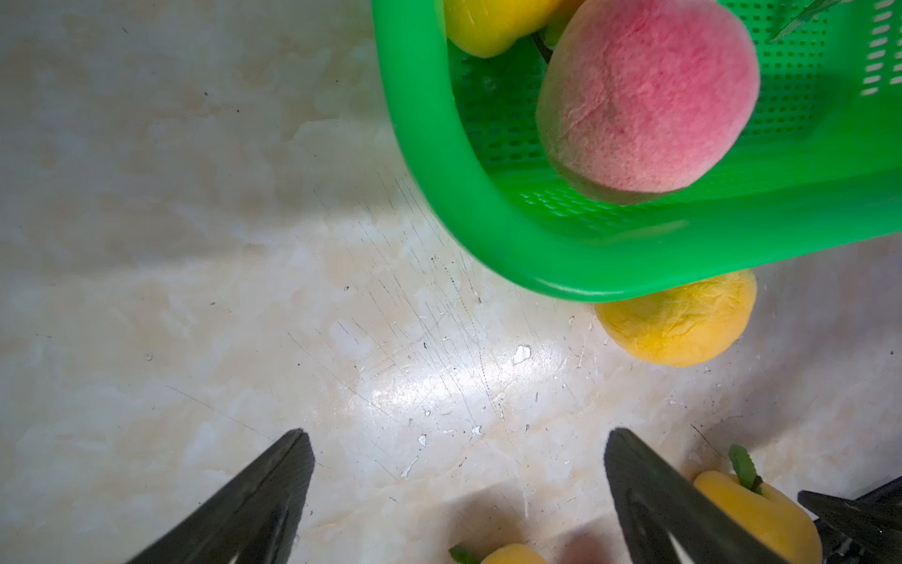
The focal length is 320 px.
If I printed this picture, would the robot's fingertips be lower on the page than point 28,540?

no

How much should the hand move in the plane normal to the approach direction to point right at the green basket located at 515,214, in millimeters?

right 16 millimeters / up 63 millimeters

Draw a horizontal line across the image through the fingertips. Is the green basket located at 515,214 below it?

no

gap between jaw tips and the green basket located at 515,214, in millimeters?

68 millimeters

